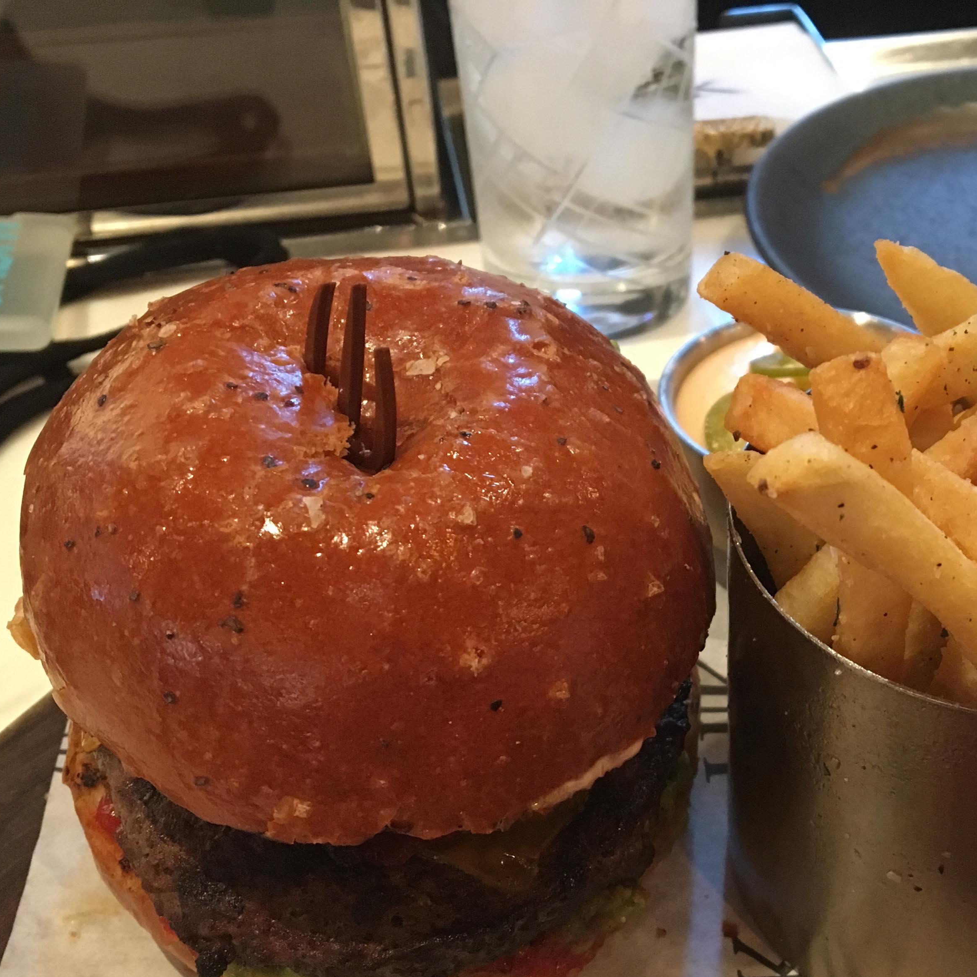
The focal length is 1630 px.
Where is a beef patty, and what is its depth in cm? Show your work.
Position in the image: (371, 891)
Edge pixels: (154, 901), (649, 856)
Size in the image = sqrt((649 - 154)**2 + (901 - 856)**2) = 497 px
True size ~ 8.0 cm
Depth = focal length * true size / size in the image = 1630 * 8.0 / 497 = 26.2 cm
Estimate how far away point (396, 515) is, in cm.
23.7
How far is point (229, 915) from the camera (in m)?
0.260
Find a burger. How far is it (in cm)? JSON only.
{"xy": [370, 628], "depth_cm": 23.3}
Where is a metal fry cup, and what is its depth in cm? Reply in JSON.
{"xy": [965, 833], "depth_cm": 24.3}
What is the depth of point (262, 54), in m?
0.448
